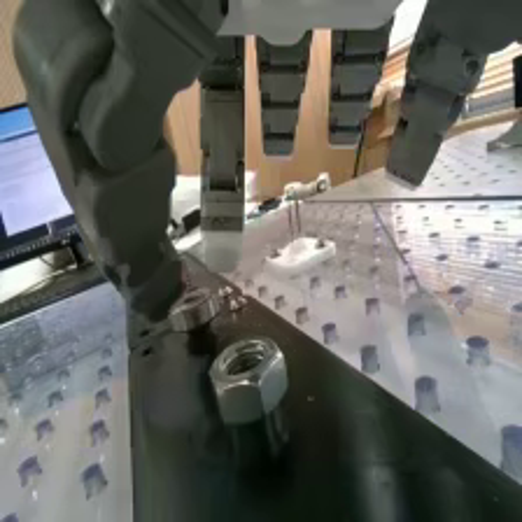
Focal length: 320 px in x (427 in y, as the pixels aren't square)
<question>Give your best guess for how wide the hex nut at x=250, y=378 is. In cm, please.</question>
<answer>1.8 centimeters or so.</answer>
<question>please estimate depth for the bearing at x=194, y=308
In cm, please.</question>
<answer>Roughly 13.5 centimeters from the viewpoint.</answer>
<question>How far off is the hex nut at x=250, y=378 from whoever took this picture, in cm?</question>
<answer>Roughly 7.6 centimeters.</answer>
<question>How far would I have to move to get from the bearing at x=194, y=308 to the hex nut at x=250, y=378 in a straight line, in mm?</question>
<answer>Estimated: 65 millimeters.</answer>
